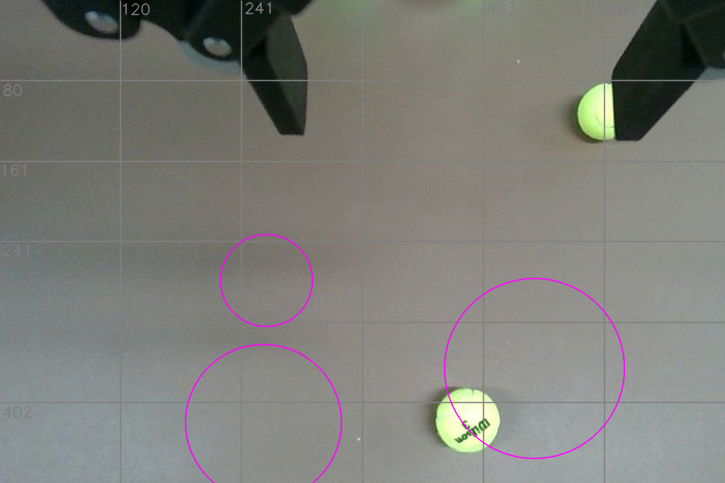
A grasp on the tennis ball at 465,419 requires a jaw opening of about 2.7 inches.
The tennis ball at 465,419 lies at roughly 21.4 inches from the camera.
